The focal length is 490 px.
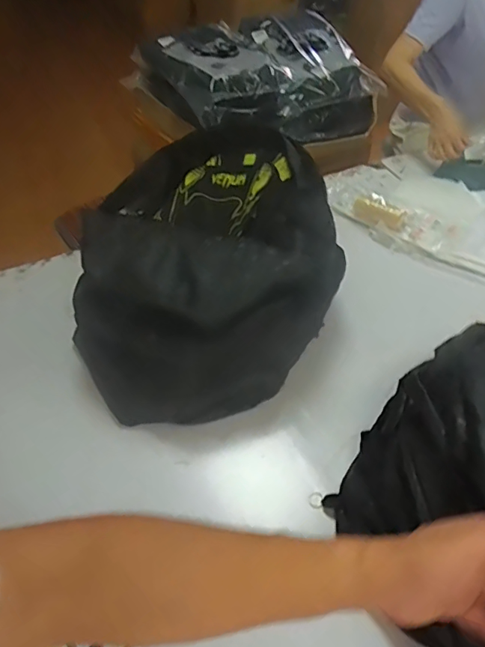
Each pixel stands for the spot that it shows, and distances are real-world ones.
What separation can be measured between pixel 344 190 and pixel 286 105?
275 millimetres

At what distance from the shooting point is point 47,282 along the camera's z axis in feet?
3.60

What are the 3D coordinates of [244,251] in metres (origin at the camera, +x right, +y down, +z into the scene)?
(0.003, -0.112, 0.762)

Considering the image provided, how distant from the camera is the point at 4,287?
3.455 ft

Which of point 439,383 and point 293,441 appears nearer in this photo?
point 439,383

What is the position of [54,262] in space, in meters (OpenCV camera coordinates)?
(-0.419, -0.136, 1.080)

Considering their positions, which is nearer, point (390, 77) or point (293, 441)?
point (293, 441)

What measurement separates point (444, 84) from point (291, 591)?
4.382 feet

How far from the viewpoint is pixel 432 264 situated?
1066 mm

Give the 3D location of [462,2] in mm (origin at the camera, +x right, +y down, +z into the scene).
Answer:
(477, -697, 1054)

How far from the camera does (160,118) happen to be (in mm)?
1143

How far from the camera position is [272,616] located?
1.110 feet

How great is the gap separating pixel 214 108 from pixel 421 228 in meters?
0.55

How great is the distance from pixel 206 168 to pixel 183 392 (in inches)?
16.83

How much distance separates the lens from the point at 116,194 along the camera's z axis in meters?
0.88

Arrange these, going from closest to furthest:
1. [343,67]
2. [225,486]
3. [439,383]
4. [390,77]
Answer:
[439,383], [225,486], [390,77], [343,67]

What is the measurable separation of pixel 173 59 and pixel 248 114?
0.727ft

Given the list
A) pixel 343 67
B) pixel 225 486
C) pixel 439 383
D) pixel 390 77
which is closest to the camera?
pixel 439 383

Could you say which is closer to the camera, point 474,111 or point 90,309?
point 90,309

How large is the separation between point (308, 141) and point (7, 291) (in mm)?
839

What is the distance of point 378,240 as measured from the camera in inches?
44.14

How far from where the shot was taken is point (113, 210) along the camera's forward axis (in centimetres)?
88.1

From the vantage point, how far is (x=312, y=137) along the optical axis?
1.36 meters
